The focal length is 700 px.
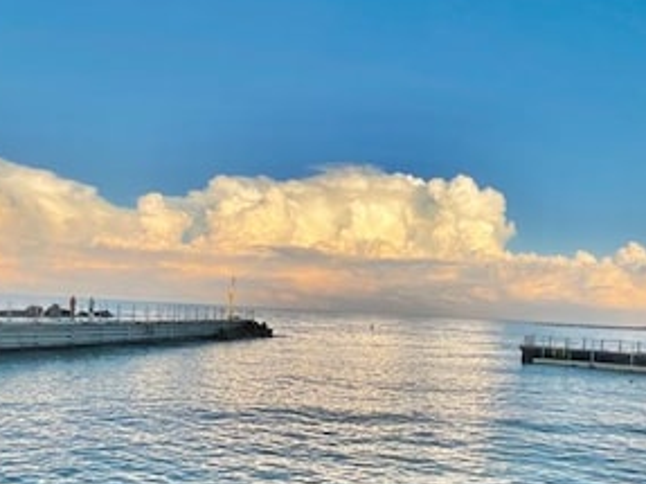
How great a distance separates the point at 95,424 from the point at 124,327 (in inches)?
1914

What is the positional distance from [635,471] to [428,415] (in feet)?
47.4

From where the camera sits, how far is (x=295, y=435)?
91.6 ft

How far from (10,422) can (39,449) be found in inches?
220

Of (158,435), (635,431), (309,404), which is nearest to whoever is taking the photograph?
(158,435)

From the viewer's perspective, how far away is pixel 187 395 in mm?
38948

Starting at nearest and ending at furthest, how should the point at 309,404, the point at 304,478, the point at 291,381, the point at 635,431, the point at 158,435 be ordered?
1. the point at 304,478
2. the point at 158,435
3. the point at 635,431
4. the point at 309,404
5. the point at 291,381

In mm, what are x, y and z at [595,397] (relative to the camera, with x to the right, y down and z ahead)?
(19397, 11184, 47690)

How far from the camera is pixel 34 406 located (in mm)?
31844

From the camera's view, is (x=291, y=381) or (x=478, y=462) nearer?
(x=478, y=462)

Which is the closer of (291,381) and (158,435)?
(158,435)

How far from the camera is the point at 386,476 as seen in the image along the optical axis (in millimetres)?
21115

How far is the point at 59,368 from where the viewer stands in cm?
4943

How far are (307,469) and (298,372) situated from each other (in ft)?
120

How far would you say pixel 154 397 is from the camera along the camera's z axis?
37.3 meters

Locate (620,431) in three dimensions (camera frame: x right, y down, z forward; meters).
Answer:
(14.56, 9.33, 32.52)

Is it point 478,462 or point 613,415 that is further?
point 613,415

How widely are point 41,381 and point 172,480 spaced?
82.8 ft

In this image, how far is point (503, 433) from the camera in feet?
99.5

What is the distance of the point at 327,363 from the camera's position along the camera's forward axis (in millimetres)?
69682

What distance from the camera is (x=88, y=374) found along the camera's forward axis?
1822 inches

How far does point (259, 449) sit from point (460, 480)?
300 inches

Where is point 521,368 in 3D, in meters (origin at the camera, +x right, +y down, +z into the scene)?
(21.90, 14.18, 74.85)
